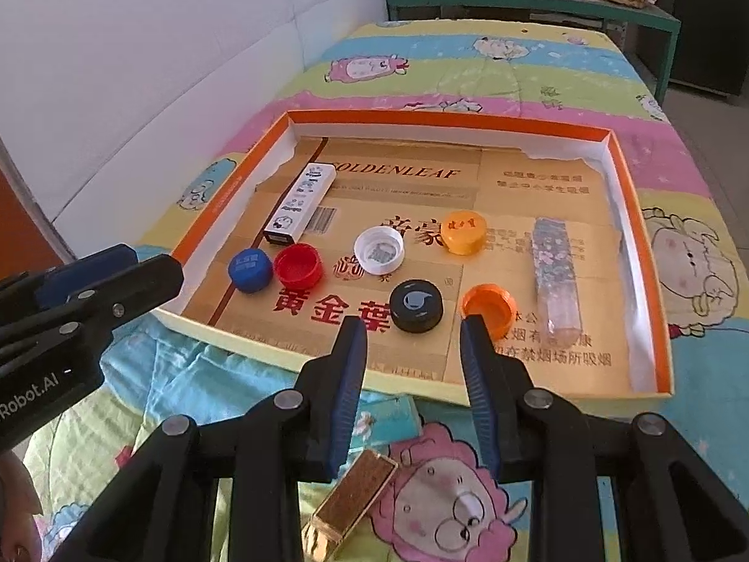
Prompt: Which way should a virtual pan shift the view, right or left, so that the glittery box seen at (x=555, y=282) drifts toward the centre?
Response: right

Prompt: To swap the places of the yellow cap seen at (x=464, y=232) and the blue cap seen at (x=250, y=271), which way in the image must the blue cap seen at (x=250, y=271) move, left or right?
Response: right

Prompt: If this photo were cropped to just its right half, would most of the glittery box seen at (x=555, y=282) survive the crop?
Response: yes

